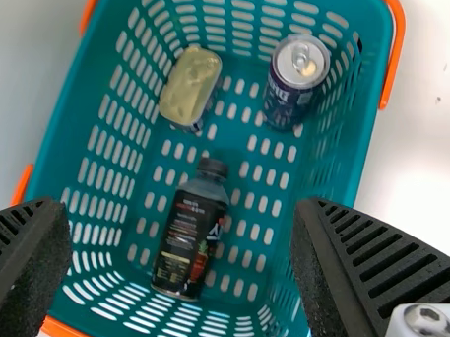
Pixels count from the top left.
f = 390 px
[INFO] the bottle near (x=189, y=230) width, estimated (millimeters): 62
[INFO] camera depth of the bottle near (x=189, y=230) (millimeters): 433
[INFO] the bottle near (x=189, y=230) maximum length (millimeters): 162
